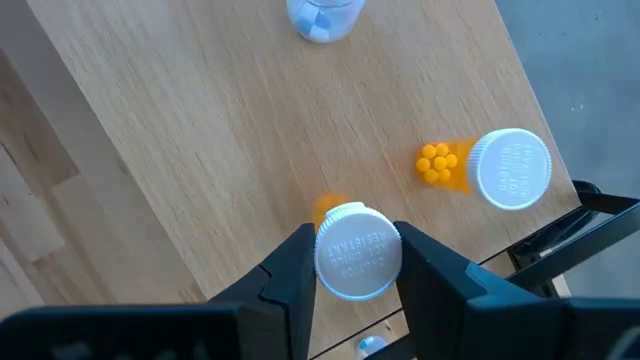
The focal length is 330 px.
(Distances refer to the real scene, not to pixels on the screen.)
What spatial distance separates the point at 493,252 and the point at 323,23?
0.14 meters

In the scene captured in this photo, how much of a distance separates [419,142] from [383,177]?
25mm

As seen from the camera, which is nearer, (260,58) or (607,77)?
(260,58)

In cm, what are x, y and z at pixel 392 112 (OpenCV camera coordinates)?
(3.2, -3.3, 15.8)

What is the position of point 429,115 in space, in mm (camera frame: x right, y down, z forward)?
(51, -32, 160)

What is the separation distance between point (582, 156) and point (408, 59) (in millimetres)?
1366

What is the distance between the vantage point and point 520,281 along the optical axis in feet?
0.45

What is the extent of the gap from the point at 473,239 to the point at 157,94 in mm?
170

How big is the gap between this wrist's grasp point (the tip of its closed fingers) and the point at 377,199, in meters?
0.06

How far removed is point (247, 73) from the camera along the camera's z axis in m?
0.15

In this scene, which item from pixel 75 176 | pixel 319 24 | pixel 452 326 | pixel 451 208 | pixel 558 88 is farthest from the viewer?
pixel 558 88

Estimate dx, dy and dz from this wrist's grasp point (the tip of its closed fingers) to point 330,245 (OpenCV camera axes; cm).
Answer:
(-0.9, 0.0, -1.7)

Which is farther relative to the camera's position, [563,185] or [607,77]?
[607,77]

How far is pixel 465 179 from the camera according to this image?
0.12 metres

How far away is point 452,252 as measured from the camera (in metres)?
0.08

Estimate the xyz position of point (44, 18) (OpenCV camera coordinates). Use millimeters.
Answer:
(-124, -71, 141)

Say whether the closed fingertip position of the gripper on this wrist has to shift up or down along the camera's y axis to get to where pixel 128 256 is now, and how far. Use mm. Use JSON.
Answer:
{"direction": "down", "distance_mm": 51}

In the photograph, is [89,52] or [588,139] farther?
[588,139]

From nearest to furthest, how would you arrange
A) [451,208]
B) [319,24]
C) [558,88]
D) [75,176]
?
[319,24] → [451,208] → [75,176] → [558,88]

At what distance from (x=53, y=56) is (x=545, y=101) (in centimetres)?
135.4

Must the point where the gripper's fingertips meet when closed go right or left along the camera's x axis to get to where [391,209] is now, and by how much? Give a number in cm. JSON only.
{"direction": "right", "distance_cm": 2.2}

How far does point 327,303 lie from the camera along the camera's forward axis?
164mm

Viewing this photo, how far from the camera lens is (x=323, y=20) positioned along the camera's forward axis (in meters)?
0.14

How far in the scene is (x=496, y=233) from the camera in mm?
169

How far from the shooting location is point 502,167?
0.334 ft

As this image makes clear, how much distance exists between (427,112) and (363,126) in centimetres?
3.3

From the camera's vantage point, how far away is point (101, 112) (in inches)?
5.78
